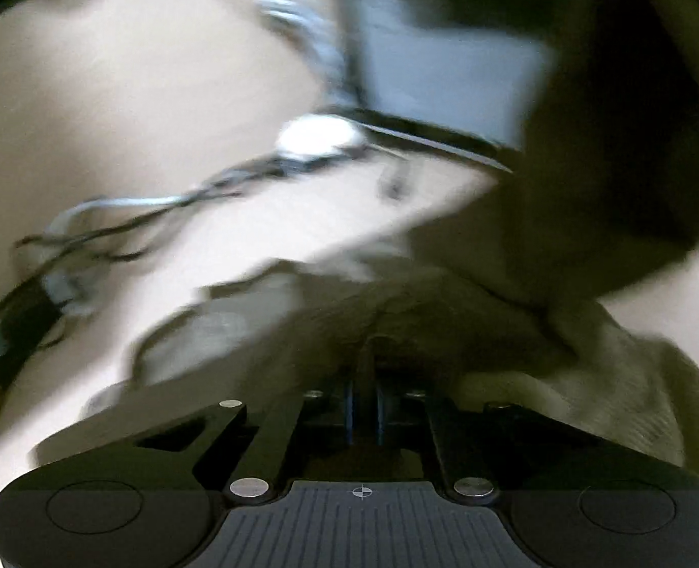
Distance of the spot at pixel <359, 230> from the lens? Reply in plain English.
Roughly 30.1 cm from the viewpoint.
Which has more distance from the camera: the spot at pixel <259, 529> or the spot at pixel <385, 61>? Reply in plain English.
It would be the spot at pixel <385, 61>.
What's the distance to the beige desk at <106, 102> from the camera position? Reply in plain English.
I'd estimate 27.6 cm.
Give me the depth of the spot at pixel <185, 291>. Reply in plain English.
The depth is 29.2 cm.
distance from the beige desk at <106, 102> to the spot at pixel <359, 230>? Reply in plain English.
I get 27.5 cm.
